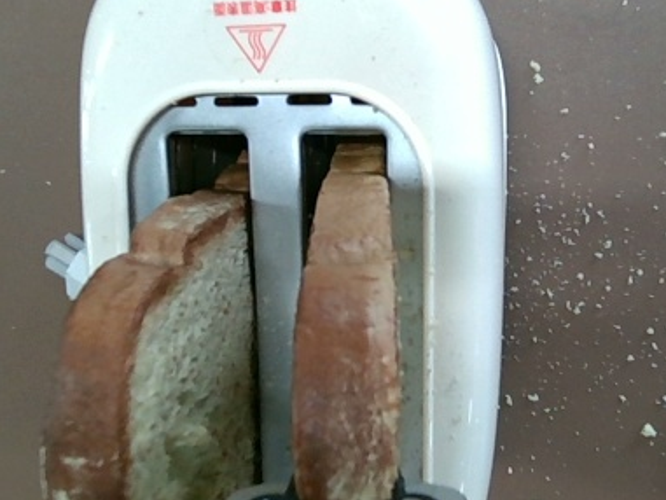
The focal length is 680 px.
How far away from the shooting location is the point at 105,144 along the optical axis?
20.7 cm

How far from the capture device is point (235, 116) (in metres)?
0.20

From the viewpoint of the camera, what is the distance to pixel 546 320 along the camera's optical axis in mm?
350

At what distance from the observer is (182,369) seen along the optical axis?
0.560 ft

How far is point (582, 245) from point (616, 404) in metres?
0.09

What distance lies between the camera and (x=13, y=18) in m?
0.38

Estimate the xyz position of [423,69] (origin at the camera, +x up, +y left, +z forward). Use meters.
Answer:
(0.050, -0.025, 0.182)

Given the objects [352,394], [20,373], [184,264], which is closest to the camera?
[352,394]

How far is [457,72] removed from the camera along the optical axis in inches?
7.20

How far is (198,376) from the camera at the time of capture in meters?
0.18

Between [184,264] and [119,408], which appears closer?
[119,408]

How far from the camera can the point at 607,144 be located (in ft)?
1.06

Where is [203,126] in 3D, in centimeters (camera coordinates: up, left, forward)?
(3.7, 3.8, 20.3)

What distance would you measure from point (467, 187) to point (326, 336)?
8.2 cm

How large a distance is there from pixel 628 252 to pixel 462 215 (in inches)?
7.22

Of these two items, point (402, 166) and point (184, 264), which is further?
point (402, 166)

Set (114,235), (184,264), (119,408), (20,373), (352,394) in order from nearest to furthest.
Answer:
(352,394), (119,408), (184,264), (114,235), (20,373)

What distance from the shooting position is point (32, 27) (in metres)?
0.38

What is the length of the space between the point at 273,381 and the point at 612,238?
0.20m

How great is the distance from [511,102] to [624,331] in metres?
0.13

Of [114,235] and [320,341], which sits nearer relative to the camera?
[320,341]

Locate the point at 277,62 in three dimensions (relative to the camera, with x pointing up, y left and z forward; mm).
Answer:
(53, 16, 189)

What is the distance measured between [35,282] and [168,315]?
11.13 inches
